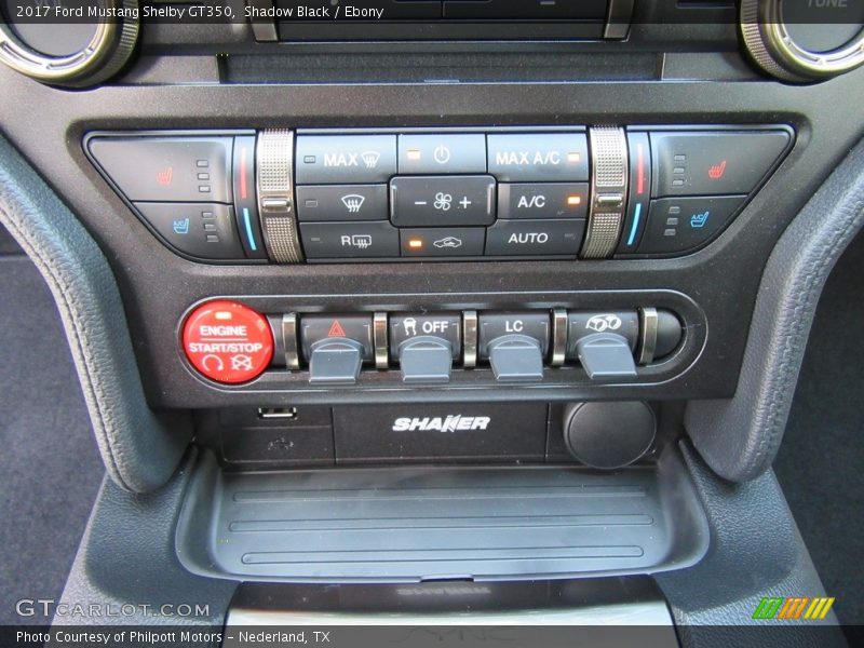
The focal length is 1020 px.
At full length, the dashboard control panel at <436, 190> measures close to 20 centimetres.
The true length of the rubber tray mat, not its pixel size, is 19 centimetres.
Measured from the camera, the dashboard control panel at <436, 190> is 32 centimetres away.
